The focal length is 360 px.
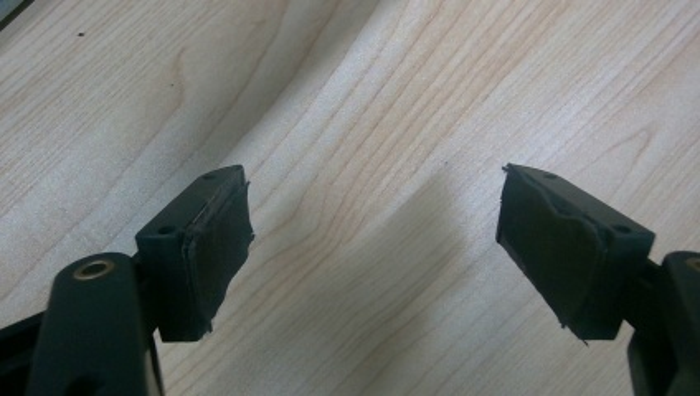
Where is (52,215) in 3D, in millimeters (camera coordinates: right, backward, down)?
(-97, -116, 6)

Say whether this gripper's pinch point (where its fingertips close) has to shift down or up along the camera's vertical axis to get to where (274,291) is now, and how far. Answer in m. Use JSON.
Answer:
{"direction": "down", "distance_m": 0.035}

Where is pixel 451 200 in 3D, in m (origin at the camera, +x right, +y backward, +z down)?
(0.034, -0.121, 0.001)

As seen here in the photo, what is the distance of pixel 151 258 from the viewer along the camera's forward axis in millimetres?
68

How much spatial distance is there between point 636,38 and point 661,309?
0.11 m

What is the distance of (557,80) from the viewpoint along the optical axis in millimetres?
124

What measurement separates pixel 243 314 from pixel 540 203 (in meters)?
0.09

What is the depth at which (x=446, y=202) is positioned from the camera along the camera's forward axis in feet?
0.40

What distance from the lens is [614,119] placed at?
4.89 inches

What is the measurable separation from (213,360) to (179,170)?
0.206 feet

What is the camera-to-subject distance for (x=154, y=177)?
4.63 inches

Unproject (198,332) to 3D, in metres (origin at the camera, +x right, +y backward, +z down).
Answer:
(-0.031, -0.073, 0.027)

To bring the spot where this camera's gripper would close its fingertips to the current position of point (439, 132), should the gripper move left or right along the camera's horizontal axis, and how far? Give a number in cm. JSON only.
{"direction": "right", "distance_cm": 2.6}

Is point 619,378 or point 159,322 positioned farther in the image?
point 619,378

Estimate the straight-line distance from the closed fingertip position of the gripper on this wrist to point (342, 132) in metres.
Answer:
0.02

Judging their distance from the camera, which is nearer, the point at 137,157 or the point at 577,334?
the point at 577,334

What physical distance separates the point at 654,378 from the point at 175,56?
0.15 meters

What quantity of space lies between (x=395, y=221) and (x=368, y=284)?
0.02 metres

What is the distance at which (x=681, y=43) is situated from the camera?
0.13 meters

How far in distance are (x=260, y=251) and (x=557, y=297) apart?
0.278 ft

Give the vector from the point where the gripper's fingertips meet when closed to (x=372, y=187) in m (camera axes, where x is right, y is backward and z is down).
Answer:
(0.003, -0.012, 0.001)

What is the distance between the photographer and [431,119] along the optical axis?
0.400 feet

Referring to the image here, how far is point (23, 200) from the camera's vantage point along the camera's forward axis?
11.6 cm

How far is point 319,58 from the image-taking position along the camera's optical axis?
122mm

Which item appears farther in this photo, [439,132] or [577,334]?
[439,132]
